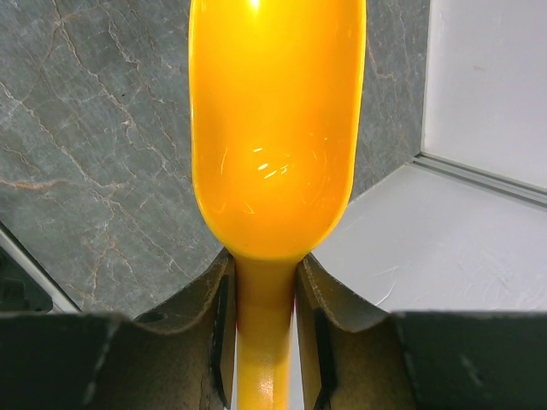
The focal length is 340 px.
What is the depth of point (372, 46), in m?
0.53
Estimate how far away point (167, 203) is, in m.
0.43
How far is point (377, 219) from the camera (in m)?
0.67
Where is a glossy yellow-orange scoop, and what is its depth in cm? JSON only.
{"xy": [278, 128], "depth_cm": 10.5}
